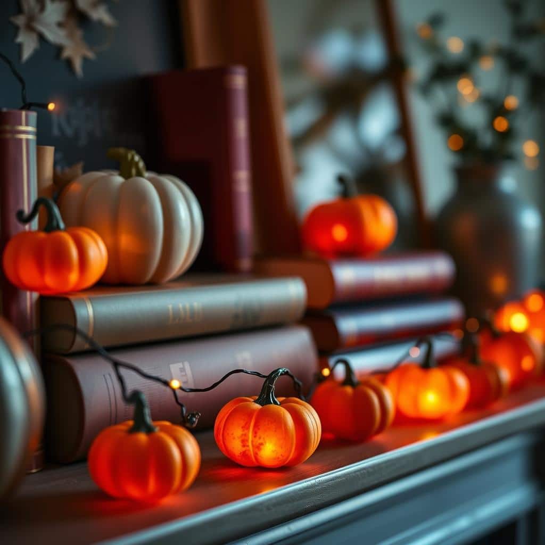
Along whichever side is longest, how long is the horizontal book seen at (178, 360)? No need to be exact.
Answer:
23 centimeters
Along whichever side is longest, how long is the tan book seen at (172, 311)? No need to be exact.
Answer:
22 centimeters
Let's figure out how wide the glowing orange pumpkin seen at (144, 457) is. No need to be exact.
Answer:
8 centimeters
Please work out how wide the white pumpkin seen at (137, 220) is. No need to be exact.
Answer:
12 centimeters
